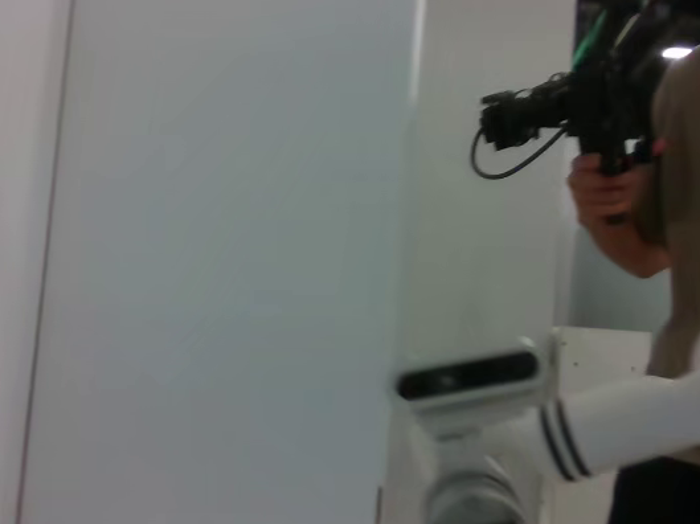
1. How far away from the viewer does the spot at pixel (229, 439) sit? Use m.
0.85 meters or so.
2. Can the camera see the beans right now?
No.
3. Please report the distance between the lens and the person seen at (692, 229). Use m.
Around 0.91 meters.
